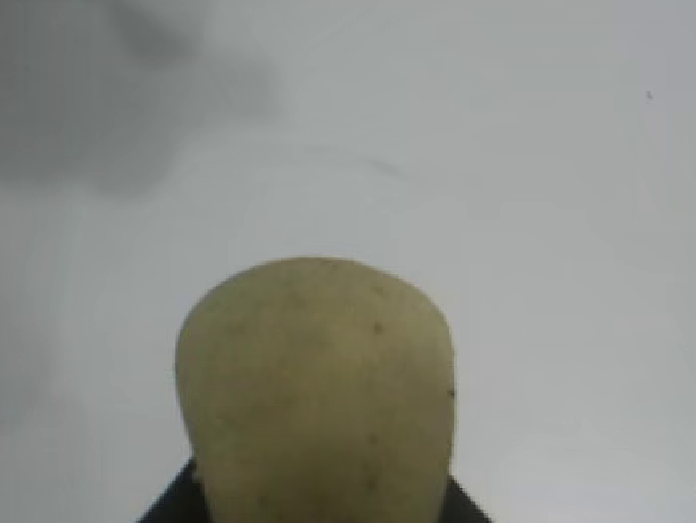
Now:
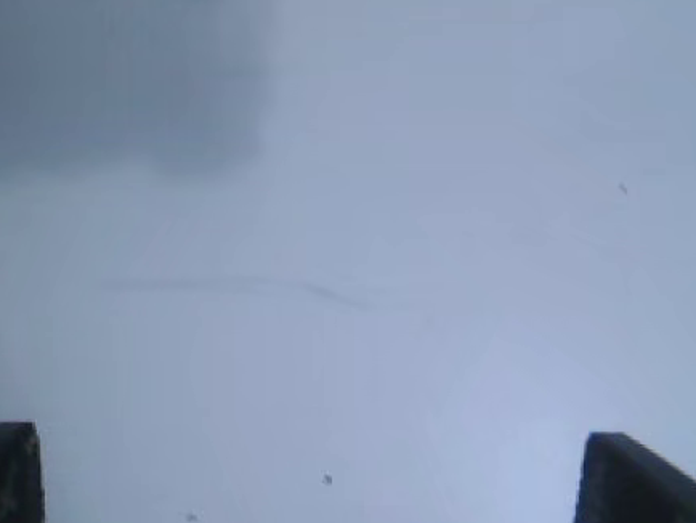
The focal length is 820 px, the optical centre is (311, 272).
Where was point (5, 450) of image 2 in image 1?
on the gripper
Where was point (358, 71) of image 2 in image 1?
out of view
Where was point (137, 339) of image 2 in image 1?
[215, 182]
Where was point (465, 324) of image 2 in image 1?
[496, 192]
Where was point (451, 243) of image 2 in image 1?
[488, 121]
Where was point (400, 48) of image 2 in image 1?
out of view
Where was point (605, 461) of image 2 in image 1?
on the gripper
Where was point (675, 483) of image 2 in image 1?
on the gripper
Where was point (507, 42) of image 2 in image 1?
out of view
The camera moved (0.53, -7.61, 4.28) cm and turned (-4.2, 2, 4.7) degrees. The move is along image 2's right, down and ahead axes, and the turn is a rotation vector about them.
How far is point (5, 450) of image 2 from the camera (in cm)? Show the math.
Same point in image 1: it moves with the camera, so can't triangulate
Depth ≈ 10.6 cm
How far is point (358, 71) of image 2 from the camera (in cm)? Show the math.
Same point in image 1: out of view, so can't triangulate
Depth ≈ 26.6 cm
